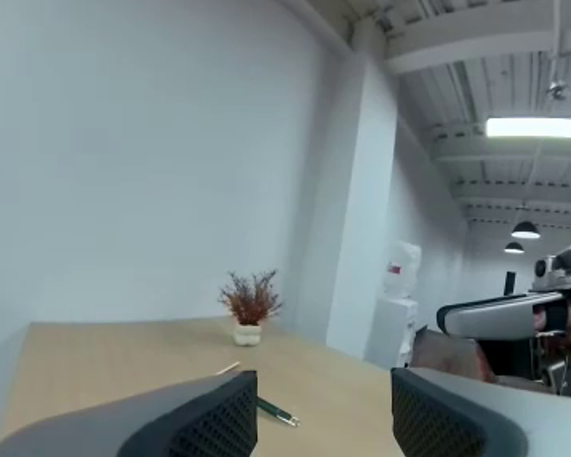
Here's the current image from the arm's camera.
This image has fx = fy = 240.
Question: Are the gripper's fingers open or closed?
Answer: The gripper's fingers are open.

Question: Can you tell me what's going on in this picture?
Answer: A gripper's two dark, textured fingers reach over a light wooden table holding a potted reddish-brown plant and a dark green pen-like object, in a white-walled room with exposed ceiling beams.

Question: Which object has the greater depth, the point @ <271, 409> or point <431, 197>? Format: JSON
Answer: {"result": "point <431, 197>"}

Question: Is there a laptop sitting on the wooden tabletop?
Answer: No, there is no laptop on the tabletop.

